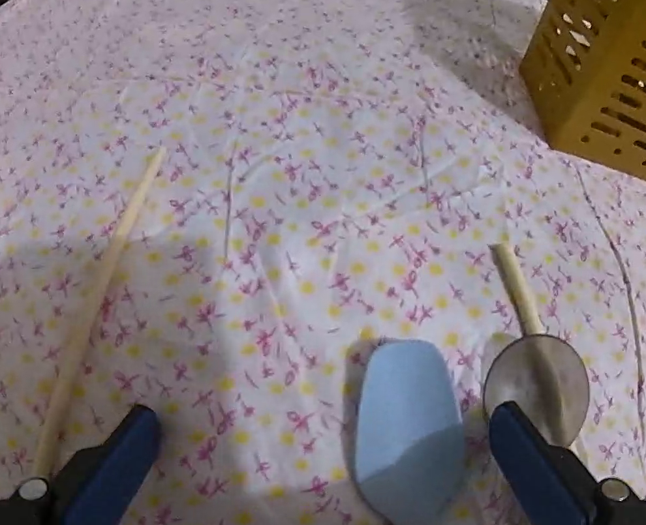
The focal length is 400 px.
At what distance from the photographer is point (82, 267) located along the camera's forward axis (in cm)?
12.6

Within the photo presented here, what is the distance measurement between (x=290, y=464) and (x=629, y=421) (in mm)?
125

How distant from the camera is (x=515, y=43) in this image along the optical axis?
211mm

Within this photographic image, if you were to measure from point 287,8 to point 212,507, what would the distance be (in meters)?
0.251

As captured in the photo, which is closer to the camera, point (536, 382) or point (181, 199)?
point (536, 382)

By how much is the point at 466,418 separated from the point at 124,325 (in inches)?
4.41

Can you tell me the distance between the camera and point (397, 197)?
0.146m

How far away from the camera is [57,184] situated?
14.1cm

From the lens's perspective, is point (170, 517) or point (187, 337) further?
point (187, 337)

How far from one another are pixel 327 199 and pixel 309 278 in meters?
0.032

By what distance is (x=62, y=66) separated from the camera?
0.600 ft

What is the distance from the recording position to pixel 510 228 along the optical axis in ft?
0.471

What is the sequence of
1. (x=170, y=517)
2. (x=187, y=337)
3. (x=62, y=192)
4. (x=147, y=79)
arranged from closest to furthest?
(x=170, y=517), (x=187, y=337), (x=62, y=192), (x=147, y=79)

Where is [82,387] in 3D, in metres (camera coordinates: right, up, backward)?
(-0.077, -0.039, -0.108)

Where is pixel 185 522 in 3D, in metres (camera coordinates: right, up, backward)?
(-0.040, -0.074, -0.093)

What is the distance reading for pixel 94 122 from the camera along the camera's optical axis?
0.158m

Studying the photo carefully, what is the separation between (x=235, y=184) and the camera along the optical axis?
144mm

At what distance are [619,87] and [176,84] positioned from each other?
0.205 m

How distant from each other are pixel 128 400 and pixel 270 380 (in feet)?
0.149

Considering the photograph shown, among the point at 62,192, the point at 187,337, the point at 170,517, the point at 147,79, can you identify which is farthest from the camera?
the point at 147,79

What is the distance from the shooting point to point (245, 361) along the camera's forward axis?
0.115 meters

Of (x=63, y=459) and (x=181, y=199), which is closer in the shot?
(x=63, y=459)

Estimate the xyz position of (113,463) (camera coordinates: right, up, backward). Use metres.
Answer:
(-0.049, -0.046, -0.076)
